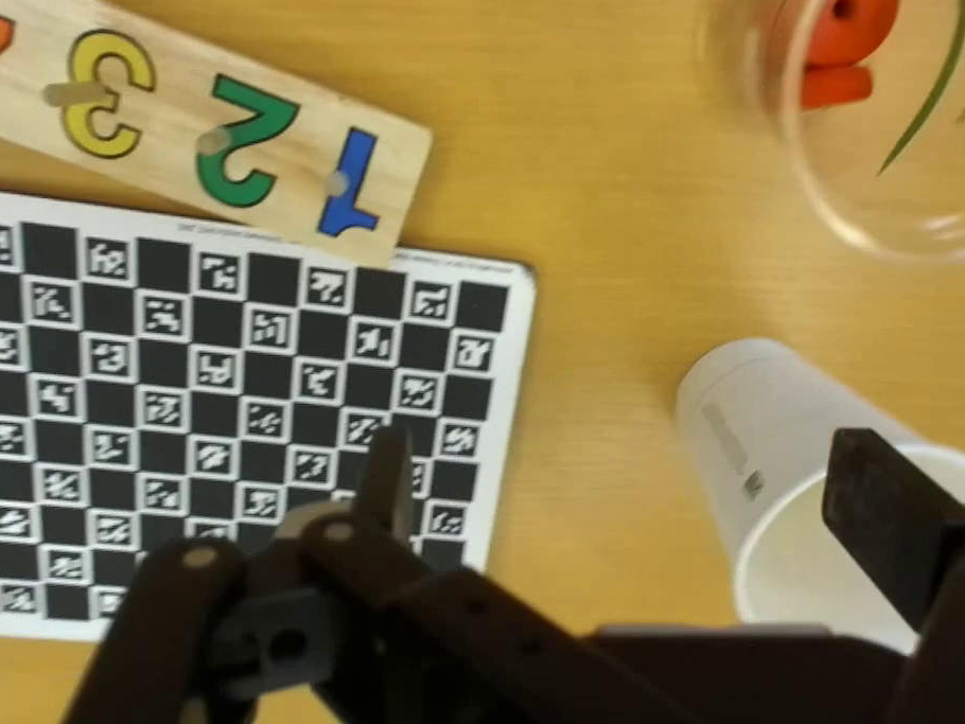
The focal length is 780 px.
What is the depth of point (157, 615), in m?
0.10
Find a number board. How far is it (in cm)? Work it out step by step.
Position in the image: (164, 141)
Opposite edges: (73, 165), (128, 11)
Size in pixels = √((128 - 73)² + (165 - 11)²) = 164 px
Physical size ≈ 5.4 cm
Depth = focal length · physical size / size in pixels = 780 · 5.4 / 164 = 25.7 cm
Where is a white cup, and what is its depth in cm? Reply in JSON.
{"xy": [737, 439], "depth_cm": 27.0}
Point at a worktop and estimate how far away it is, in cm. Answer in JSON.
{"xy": [588, 172], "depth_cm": 29.1}
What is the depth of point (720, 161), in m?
0.29
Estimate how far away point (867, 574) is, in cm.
14.3
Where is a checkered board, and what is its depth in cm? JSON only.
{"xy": [110, 417], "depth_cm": 30.9}
